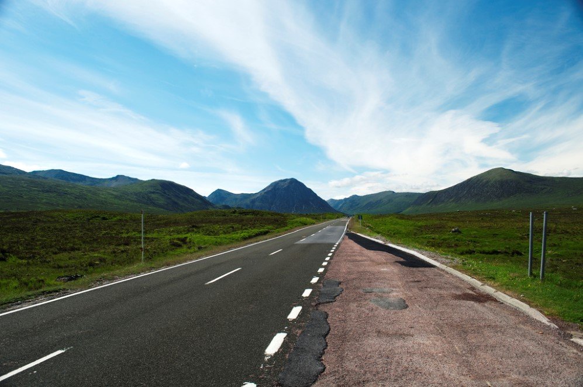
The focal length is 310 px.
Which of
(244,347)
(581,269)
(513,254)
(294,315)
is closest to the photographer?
(244,347)

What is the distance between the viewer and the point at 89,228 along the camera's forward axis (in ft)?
154

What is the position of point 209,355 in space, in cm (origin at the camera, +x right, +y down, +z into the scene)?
(-124, 243, 470)

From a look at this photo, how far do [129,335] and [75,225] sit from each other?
56658mm

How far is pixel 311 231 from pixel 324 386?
1543 inches

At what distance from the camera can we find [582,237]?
32875mm

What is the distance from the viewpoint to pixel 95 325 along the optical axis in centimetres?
624

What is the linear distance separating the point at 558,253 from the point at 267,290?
2560 cm

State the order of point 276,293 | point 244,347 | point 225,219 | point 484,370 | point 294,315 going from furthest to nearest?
point 225,219, point 276,293, point 294,315, point 244,347, point 484,370

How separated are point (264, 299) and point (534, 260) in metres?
21.6

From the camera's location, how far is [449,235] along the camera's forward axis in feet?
117

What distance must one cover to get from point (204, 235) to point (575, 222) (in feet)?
205

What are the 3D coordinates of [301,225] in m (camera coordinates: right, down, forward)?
(2.03, 6.50, 63.75)

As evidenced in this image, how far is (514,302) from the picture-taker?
7039 millimetres

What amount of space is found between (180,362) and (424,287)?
6.93 metres

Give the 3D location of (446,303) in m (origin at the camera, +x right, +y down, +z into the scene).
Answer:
(3.56, 2.53, 7.18)

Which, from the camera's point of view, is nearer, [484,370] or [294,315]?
[484,370]

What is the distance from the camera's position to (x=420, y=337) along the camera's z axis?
5.20m

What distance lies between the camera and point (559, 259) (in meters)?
21.0

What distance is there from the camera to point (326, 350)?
4.74 meters

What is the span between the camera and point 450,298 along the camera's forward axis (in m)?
7.64

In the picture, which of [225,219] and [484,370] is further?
[225,219]
